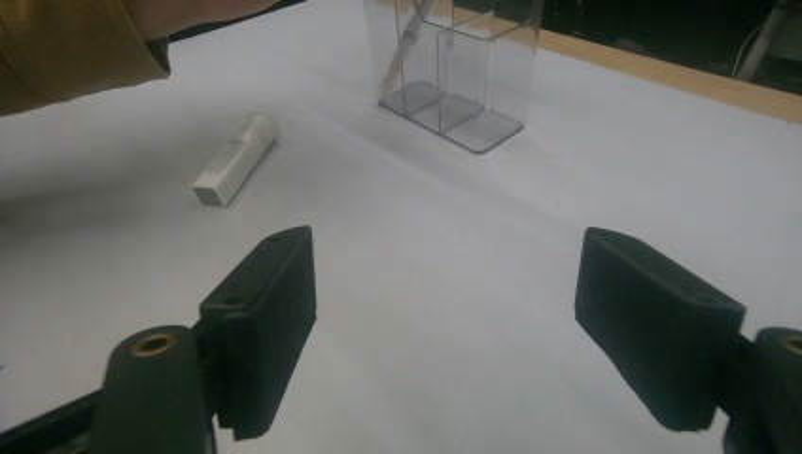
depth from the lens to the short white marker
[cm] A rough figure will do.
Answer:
29
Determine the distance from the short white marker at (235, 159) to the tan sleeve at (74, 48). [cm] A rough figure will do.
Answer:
11
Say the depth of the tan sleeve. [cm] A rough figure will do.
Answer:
23
